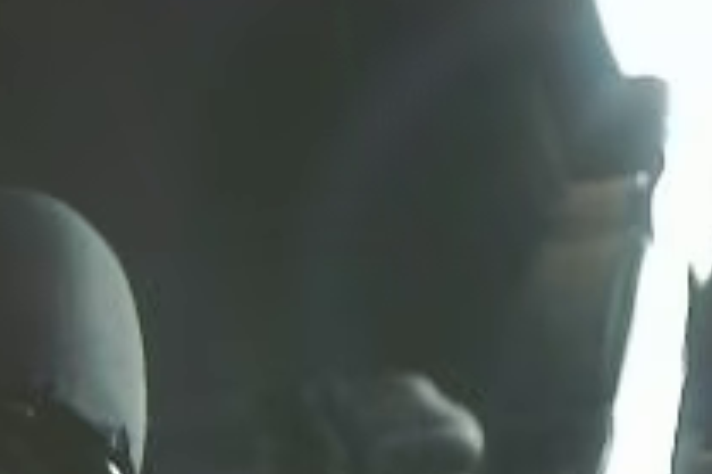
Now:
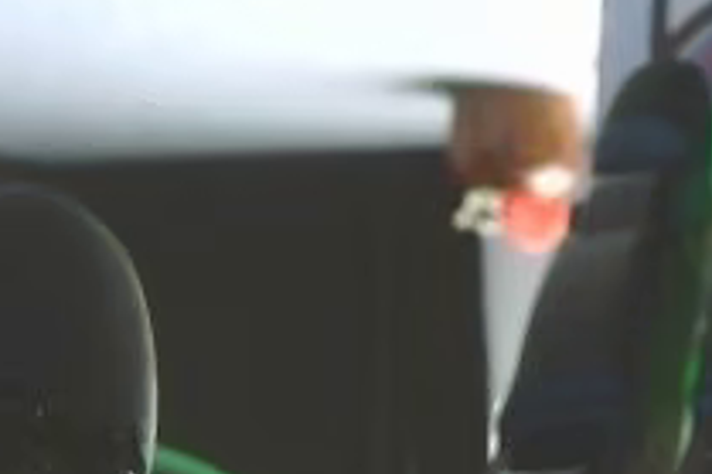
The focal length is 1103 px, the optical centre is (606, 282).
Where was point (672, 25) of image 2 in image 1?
out of view
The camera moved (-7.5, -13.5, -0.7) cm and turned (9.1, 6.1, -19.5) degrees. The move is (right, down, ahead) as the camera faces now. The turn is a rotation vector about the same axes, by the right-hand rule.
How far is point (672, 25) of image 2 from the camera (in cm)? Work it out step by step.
Match in image 1: out of view, so can't triangulate
Depth ≈ 21.8 cm
